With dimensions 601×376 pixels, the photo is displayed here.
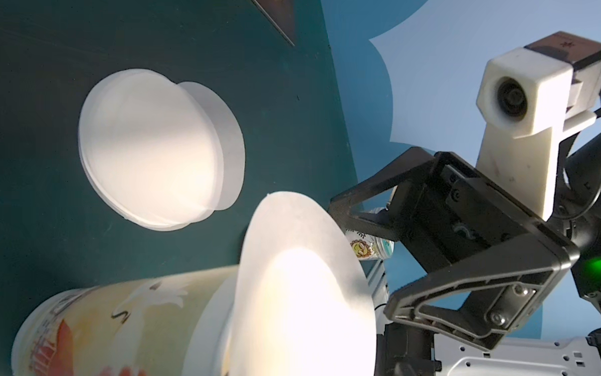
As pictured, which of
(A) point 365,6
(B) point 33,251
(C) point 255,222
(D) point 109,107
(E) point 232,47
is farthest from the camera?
(A) point 365,6

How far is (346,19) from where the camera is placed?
0.69 m

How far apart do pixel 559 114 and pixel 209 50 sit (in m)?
0.32

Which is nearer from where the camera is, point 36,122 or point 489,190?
point 489,190

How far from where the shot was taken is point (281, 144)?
18.27 inches

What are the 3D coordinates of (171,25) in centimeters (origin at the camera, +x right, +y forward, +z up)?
(-12.0, 31.7, 14.2)

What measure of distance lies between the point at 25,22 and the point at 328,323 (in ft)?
0.81

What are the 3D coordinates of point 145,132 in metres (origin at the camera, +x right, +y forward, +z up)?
(-0.124, 0.276, 0.042)

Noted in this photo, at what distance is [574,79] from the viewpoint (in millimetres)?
139

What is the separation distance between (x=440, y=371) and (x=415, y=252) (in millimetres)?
280

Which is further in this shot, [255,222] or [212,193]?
[212,193]

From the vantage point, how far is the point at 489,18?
589 mm

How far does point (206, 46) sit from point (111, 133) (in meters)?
0.15

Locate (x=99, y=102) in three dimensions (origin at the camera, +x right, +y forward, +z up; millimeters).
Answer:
(-142, 246, 57)

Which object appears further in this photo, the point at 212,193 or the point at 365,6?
the point at 365,6

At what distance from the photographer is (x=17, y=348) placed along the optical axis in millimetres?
192

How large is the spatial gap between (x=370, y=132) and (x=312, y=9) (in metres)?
0.26

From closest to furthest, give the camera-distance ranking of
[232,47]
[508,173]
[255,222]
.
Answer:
1. [255,222]
2. [508,173]
3. [232,47]

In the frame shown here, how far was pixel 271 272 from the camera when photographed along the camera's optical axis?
119mm

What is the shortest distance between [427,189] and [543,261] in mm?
82

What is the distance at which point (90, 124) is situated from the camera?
23.9cm

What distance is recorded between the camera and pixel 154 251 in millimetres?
275

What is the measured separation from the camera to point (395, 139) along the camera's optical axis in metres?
0.71
